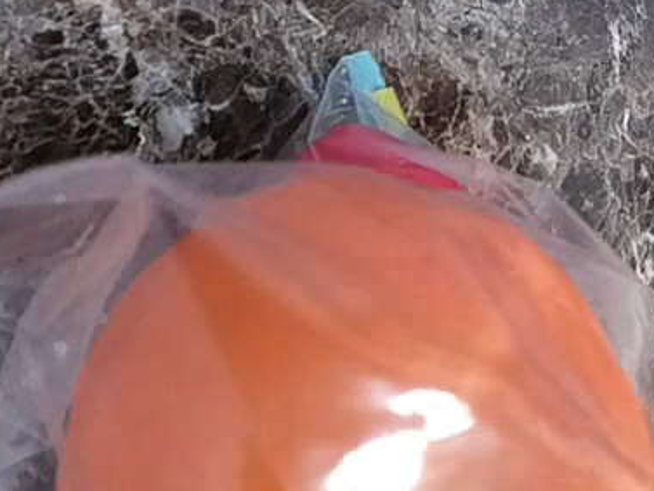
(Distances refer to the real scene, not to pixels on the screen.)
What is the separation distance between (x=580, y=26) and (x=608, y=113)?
0.039 m

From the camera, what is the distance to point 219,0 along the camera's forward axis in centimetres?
15.3

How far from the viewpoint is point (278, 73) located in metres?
0.160

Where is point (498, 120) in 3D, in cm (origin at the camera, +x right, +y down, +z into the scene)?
(6.0, -4.4, 19.9)

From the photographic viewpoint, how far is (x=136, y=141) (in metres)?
0.141

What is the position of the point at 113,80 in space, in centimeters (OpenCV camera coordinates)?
(-5.3, -4.1, 13.8)

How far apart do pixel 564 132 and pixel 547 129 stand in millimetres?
10

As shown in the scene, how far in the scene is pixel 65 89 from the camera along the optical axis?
0.132m

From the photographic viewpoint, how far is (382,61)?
0.176 metres

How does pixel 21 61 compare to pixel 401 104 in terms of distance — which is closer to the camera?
pixel 21 61

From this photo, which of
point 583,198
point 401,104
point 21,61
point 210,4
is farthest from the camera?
point 583,198

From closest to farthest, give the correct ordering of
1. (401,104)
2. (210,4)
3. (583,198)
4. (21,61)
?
(21,61) → (210,4) → (401,104) → (583,198)

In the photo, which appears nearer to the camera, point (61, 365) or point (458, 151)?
point (61, 365)

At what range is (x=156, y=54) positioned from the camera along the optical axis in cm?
14.4

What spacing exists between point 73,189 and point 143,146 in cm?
2.0

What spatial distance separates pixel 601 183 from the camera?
0.225 m

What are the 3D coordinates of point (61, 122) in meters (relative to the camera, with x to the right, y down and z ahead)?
(-0.064, -0.030, 0.132)

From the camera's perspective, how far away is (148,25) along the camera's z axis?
0.469 feet

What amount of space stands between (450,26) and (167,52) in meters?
0.098

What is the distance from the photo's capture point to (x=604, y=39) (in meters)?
0.236

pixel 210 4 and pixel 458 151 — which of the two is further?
pixel 458 151

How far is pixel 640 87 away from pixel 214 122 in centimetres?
20.6

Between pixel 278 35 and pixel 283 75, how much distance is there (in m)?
0.012
